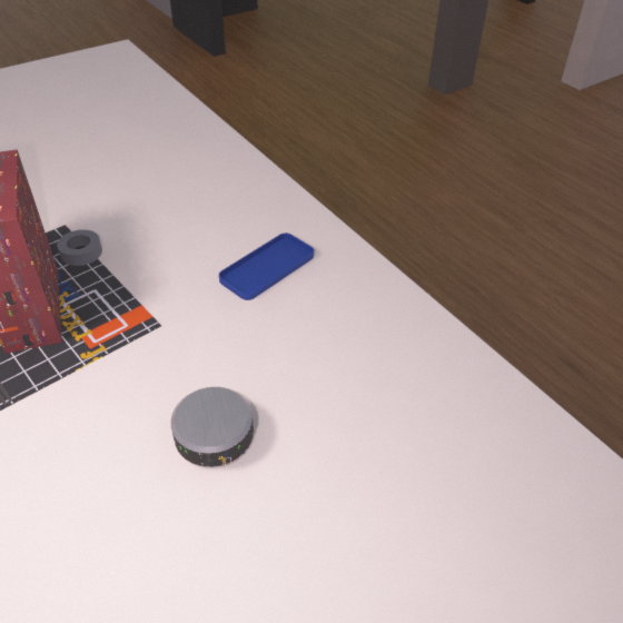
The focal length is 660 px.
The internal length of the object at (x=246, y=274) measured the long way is 131 millimetres.
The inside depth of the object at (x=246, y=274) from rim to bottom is 9 millimetres.
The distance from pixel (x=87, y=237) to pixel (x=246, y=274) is 233 millimetres.
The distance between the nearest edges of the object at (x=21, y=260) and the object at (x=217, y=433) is 196 millimetres.
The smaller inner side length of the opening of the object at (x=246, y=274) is 60 millimetres.
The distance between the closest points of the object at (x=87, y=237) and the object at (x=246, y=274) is 177 millimetres.
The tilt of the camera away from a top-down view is 46°.
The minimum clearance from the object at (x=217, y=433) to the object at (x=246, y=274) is 171 millimetres.
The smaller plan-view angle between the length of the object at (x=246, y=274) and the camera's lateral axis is 47°.
